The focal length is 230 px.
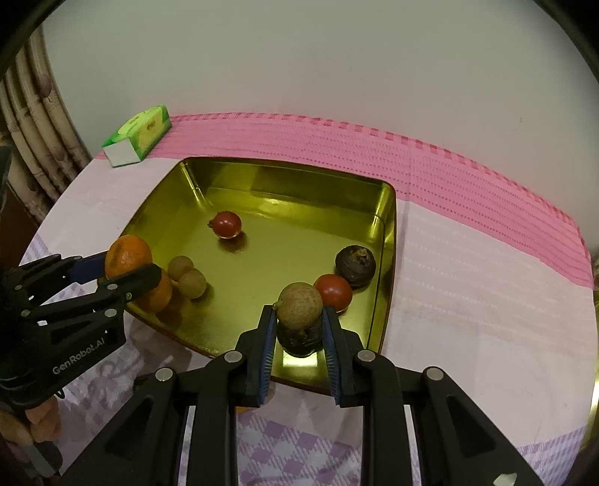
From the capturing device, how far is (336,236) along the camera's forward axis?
0.220m

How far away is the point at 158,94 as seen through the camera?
37.5 centimetres

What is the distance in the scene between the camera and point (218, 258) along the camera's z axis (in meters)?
0.214

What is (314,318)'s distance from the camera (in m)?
0.113

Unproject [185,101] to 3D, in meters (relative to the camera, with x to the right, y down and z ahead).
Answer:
(-0.249, -0.339, 0.385)

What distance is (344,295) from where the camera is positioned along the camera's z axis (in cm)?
16.1

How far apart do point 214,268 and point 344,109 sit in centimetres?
31.5

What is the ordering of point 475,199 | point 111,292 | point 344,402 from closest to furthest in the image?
point 344,402 → point 111,292 → point 475,199

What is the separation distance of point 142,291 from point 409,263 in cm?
21.9

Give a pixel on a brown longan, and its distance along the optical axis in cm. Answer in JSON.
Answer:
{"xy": [300, 305], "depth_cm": 11.0}

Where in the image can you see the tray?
[389, 224]

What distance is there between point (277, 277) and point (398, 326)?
0.110 meters

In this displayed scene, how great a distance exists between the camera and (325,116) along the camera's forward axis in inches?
13.37

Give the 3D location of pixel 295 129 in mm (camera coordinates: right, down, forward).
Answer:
(-4, -200, 331)

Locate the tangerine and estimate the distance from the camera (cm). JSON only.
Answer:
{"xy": [127, 256], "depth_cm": 12.8}

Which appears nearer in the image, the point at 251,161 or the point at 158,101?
the point at 251,161

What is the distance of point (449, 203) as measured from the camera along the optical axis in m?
0.242

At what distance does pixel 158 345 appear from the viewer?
167mm

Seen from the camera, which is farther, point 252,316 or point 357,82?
point 357,82

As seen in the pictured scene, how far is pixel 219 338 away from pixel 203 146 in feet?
1.001

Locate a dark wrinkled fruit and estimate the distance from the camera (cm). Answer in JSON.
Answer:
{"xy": [300, 338], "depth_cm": 14.6}
